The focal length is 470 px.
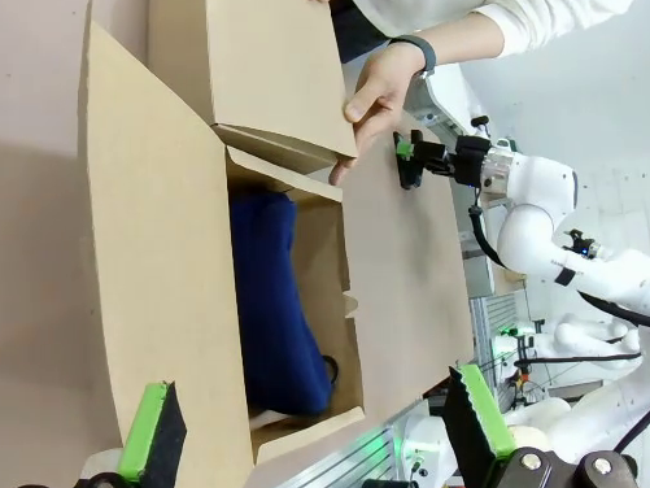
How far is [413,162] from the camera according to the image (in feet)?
2.956

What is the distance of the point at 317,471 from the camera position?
74.3 cm

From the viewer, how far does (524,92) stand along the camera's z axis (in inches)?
116.22

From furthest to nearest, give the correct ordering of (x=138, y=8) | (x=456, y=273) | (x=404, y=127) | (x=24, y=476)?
1. (x=456, y=273)
2. (x=404, y=127)
3. (x=138, y=8)
4. (x=24, y=476)

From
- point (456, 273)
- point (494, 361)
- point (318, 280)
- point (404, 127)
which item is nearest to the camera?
point (318, 280)

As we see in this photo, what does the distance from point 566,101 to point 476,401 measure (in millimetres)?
3487

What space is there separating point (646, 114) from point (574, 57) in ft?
2.412

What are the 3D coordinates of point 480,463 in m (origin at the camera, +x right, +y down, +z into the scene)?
(0.040, 0.054, 0.104)

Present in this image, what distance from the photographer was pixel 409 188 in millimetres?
943

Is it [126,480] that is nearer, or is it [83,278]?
[126,480]

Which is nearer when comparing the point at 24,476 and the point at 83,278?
the point at 24,476

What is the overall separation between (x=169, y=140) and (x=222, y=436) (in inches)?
6.89

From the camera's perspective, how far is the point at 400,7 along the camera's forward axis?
2.493ft

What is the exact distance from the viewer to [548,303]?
116.55 inches

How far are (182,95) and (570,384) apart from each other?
289.1cm

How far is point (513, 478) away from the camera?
0.277 ft

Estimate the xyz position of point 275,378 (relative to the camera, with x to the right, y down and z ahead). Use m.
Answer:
(-0.043, 0.119, 0.405)

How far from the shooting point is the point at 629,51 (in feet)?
7.814

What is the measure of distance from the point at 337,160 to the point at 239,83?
0.166 m

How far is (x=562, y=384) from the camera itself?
2565 mm

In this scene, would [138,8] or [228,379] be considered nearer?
[228,379]

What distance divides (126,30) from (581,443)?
99.8 cm

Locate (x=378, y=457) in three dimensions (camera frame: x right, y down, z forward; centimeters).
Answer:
(11.9, 45.3, 92.8)
